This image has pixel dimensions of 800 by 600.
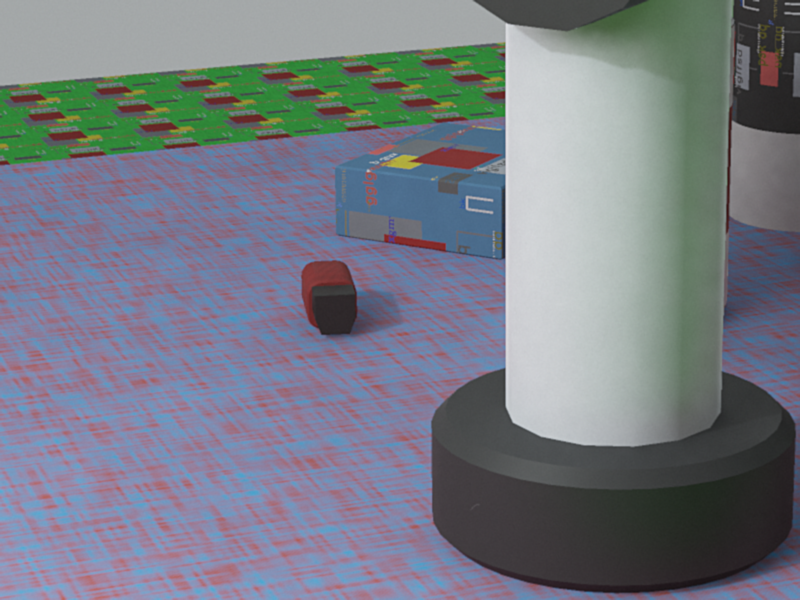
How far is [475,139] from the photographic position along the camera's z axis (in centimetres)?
101.6

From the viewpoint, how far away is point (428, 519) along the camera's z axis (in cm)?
69.8

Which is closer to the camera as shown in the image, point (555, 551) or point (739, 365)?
point (555, 551)

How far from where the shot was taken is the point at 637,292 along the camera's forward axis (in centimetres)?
64.1

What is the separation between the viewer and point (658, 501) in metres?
0.636

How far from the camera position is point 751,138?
3.223 feet

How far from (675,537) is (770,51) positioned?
1.215 feet

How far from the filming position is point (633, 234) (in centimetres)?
63.6

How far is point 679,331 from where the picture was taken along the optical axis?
648mm

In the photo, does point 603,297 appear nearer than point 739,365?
Yes

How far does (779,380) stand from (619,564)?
18.7cm

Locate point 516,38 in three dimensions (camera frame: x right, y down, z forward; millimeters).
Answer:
(30, -68, 640)

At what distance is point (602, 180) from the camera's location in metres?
0.633

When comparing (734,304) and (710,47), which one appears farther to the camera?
(734,304)

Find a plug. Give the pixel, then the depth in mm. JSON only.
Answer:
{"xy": [329, 296], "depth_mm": 853}

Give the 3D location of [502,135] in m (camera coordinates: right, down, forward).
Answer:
(0.043, -0.069, 1.022)

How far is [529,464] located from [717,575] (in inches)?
2.31

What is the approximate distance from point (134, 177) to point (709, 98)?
0.486m
